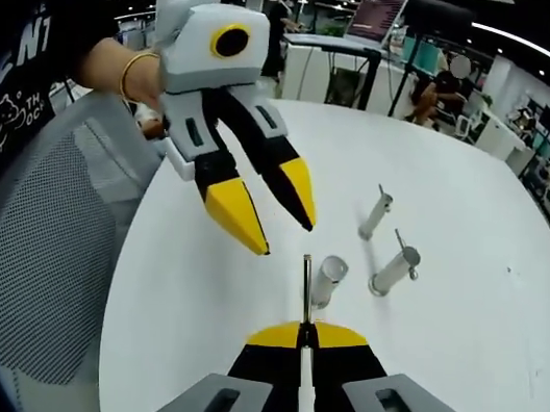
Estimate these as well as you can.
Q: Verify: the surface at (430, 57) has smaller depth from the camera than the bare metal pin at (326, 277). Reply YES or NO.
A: NO
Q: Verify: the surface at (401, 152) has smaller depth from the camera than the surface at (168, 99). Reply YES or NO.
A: NO
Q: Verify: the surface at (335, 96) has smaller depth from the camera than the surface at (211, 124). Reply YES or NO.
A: NO
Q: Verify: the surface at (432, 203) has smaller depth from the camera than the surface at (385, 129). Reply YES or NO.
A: YES
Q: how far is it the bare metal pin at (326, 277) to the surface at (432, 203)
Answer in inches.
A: Straight line: 10.9 inches.
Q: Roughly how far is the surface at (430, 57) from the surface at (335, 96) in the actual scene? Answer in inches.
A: Close to 41.0 inches.
